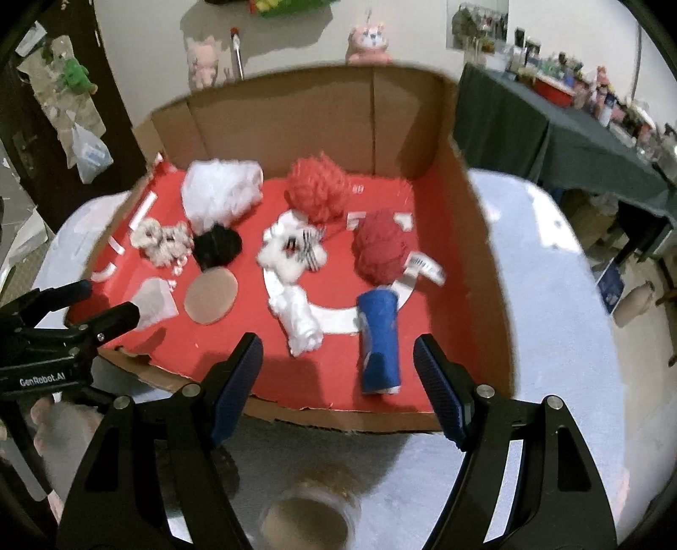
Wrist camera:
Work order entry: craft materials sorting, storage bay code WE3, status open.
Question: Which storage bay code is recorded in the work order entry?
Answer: WE3

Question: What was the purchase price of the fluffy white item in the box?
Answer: The photo cannot show that.

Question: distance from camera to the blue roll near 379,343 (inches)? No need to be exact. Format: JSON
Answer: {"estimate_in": 7}

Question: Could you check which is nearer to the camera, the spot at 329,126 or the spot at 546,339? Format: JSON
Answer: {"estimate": "spot at 546,339"}

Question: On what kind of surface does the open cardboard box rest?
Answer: It rests on a table with a pale covering.

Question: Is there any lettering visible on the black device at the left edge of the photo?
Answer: Yes, there is.

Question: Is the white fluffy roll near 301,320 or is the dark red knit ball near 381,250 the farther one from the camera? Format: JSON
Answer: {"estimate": "dark red knit ball"}

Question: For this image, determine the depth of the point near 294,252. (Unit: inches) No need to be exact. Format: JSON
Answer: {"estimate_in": 9}

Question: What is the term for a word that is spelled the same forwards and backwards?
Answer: A palindrome.

